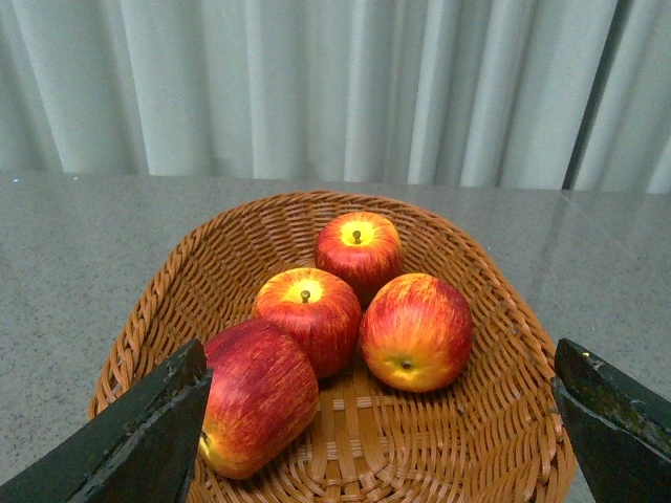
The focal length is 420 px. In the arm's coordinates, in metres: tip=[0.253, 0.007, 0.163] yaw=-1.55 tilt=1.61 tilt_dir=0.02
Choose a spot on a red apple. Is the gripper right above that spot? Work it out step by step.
Red apple: at (306, 301)
Spot straight below the gripper: below the picture
Gap right in the picture: about -0.023 m
Gap up in the picture: about 0.133 m
Picture right, in the arm's axes = (cos(yaw), sin(yaw)) = (cos(-1.55), sin(-1.55)) = (0.021, -1.000)
Picture up, in the arm's axes = (-sin(yaw), cos(yaw)) = (1.000, 0.021)
Move = gap right * picture right + gap up * picture up = -0.023 * (0.021, -1.000) + 0.133 * (1.000, 0.021) = (0.133, 0.026) m
Goal = tip + move = (0.253, 0.007) + (0.133, 0.026) = (0.386, 0.033) m
Distance to move = sqrt(0.133^2 + 0.026^2) = 0.136 m
Lined up (within 0.02 m)? 0.136 >= 0.02, so no
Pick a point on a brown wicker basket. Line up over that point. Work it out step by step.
Brown wicker basket: at (483, 439)
Spot straight below the gripper: below the picture
Gap right in the picture: about 0.077 m
Gap up in the picture: about 0.074 m
Picture right, in the arm's axes = (cos(yaw), sin(yaw)) = (cos(-1.55), sin(-1.55)) = (0.021, -1.000)
Picture up, in the arm's axes = (-sin(yaw), cos(yaw)) = (1.000, 0.021)
Move = gap right * picture right + gap up * picture up = 0.077 * (0.021, -1.000) + 0.074 * (1.000, 0.021) = (0.076, -0.075) m
Goal = tip + move = (0.253, 0.007) + (0.076, -0.075) = (0.329, -0.068) m
Distance to move = sqrt(0.076^2 + (-0.075)^2) = 0.107 m
Lined up already (within 0.02 m)? 0.107 >= 0.02, so no
